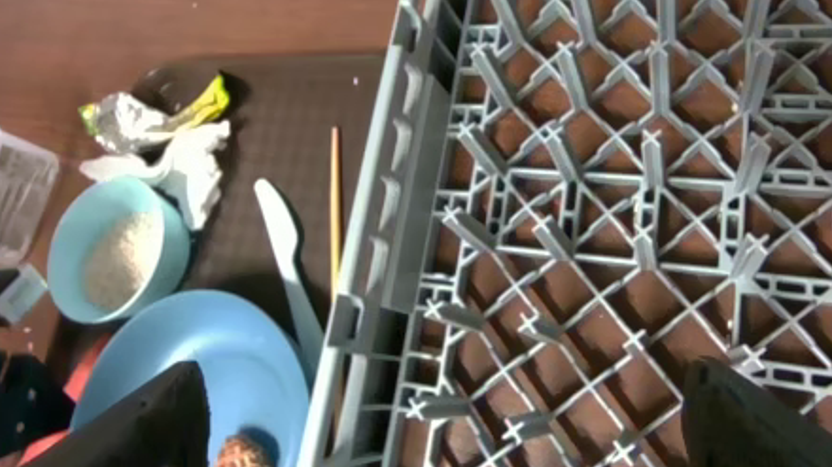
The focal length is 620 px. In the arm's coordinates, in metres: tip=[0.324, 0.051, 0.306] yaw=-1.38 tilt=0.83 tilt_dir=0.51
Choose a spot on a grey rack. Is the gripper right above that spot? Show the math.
Grey rack: at (806, 220)
Going straight down, the gripper lands at: (620, 411)
Error right in the picture ≈ 0.116 m
Error up in the picture ≈ 0.106 m
Picture right, in the arm's axes = (cos(yaw), sin(yaw)) = (cos(-1.38), sin(-1.38)) = (0.190, -0.982)
Picture up, in the arm's axes = (-sin(yaw), cos(yaw)) = (0.982, 0.190)
Move = error right × picture right + error up × picture up = 0.116 × (0.190, -0.982) + 0.106 × (0.982, 0.190) = (0.126, -0.094) m
Target = tip + move = (0.324, 0.051) + (0.126, -0.094) = (0.450, -0.043) m
Length of the move = √(0.126² + (-0.094)²) = 0.157 m
Lined up (within 0.02 m)? 0.157 ≥ 0.02, so no
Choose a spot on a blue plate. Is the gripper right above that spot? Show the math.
Blue plate: at (205, 328)
Going straight down, the gripper lands at: (620, 411)
Error right in the picture ≈ -0.295 m
Error up in the picture ≈ 0.058 m
Picture right, in the arm's axes = (cos(yaw), sin(yaw)) = (cos(-1.38), sin(-1.38)) = (0.190, -0.982)
Picture up, in the arm's axes = (-sin(yaw), cos(yaw)) = (0.982, 0.190)
Move = error right × picture right + error up × picture up = -0.295 × (0.190, -0.982) + 0.058 × (0.982, 0.190) = (0.001, 0.301) m
Target = tip + move = (0.324, 0.051) + (0.001, 0.301) = (0.325, 0.352) m
Length of the move = √(0.001² + 0.301²) = 0.301 m
Lined up (within 0.02 m)? 0.301 ≥ 0.02, so no
